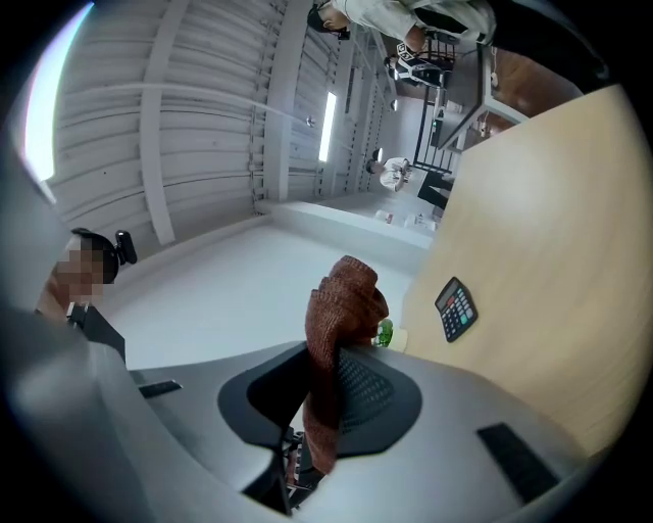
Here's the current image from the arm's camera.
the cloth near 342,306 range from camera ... 94 mm
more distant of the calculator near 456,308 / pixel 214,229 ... Pixel 214,229
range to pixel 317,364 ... 87 mm
